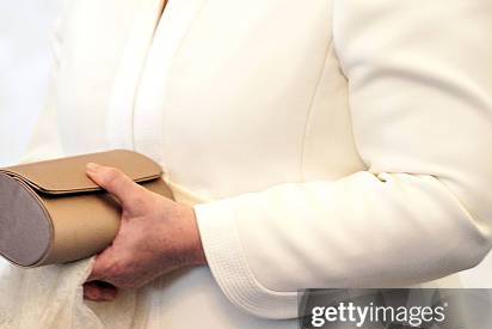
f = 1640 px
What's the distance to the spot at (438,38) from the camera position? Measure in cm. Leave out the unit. 137.9
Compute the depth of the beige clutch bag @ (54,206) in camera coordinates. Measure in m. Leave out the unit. 1.404
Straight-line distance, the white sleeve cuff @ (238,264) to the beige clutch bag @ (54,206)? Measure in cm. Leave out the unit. 16.7
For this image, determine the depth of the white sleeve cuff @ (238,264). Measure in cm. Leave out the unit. 142.8
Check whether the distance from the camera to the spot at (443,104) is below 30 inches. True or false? False.
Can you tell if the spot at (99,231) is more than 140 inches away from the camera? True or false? False.
